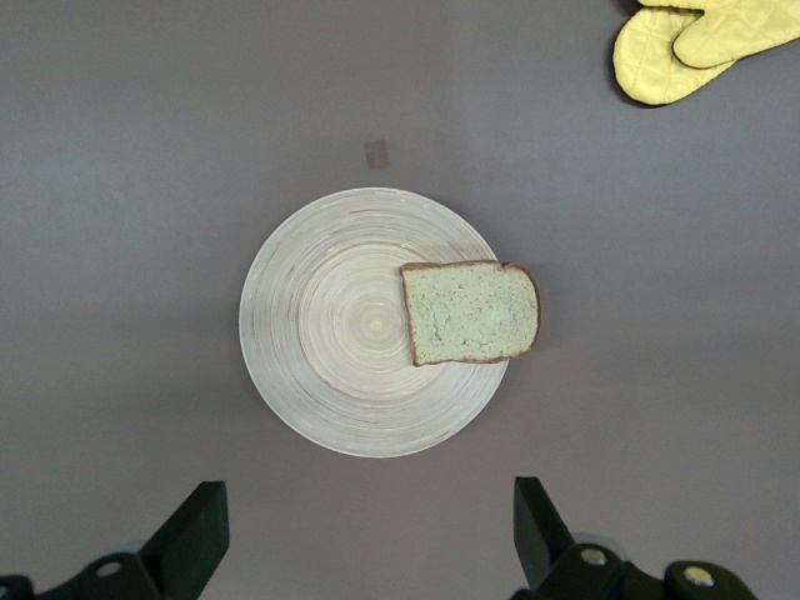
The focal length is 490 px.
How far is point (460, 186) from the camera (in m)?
0.54
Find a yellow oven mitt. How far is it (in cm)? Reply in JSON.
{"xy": [694, 44], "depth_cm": 49.1}
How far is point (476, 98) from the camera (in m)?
0.53
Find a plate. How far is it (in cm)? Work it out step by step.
Position in the image: (331, 326)
Endpoints: (356, 188), (384, 457)
Apparent size = √((384 − 356)² + (457 − 188)²) = 270 px
Physical size ≈ 29.9 cm
Depth = focal length × physical size ÷ apparent size = 490 × 29.9 ÷ 270 = 54.3 cm
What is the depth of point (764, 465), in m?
0.59
